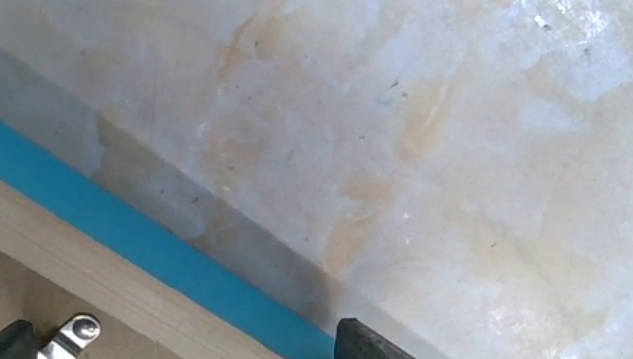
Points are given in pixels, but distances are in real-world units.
From the spot at (301, 326), how far is the spot at (34, 73)?
The distance is about 8.5 cm.
What depth does the camera see the spot at (34, 73) at?
12.4 cm from the camera.
From where this photo was taken, how far away is the spot at (248, 336)?
It's 13.7 cm away.
How far back from the lens is the spot at (274, 54)?
It's 13.0 cm away.
Which is at a greater distance from the camera, the spot at (301, 326) or the spot at (145, 305)?
I'd go with the spot at (301, 326).
Distance of the spot at (498, 48) from the lens?
13.5 cm.
